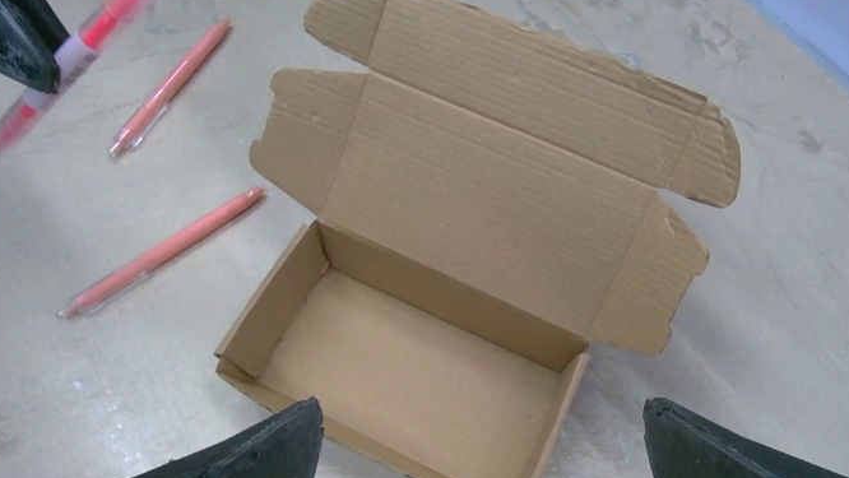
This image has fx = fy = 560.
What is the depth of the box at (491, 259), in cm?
30.3
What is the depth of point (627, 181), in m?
0.287
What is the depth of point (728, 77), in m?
0.465
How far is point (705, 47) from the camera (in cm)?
47.7
